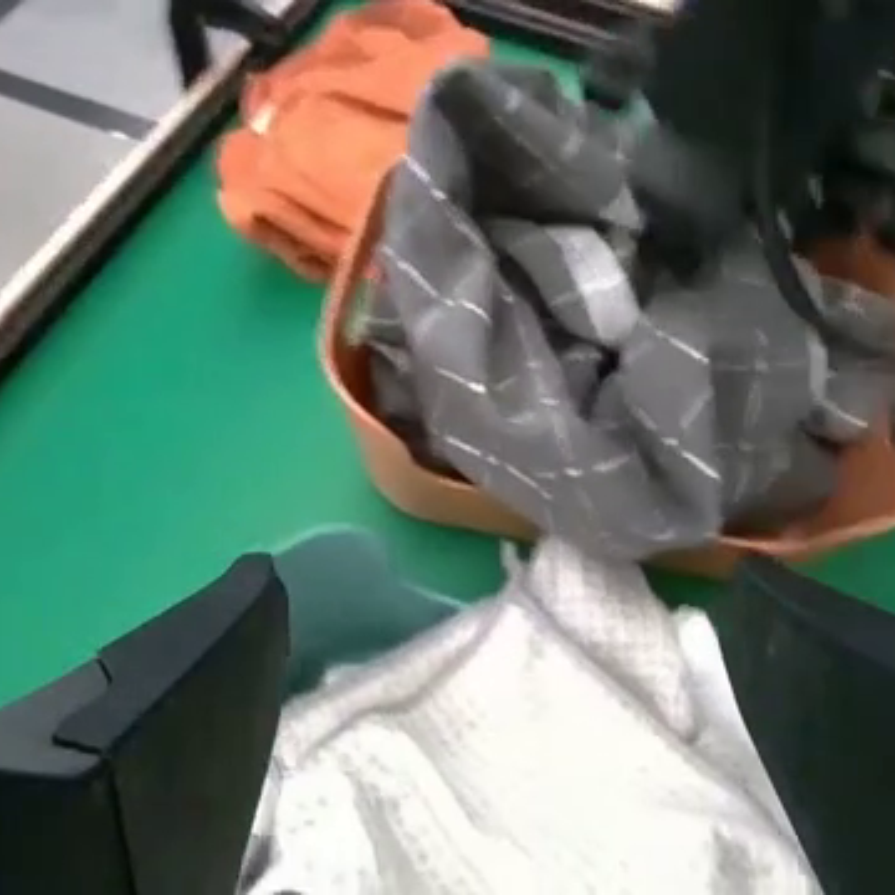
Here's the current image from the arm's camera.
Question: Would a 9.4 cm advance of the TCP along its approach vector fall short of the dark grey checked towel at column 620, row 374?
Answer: Yep.

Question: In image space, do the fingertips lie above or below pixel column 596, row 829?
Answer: Above.

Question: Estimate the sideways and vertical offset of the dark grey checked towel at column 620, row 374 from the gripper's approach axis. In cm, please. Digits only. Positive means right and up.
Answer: [+6.4, -2.2]

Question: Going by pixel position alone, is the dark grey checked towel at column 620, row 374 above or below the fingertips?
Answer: Above.

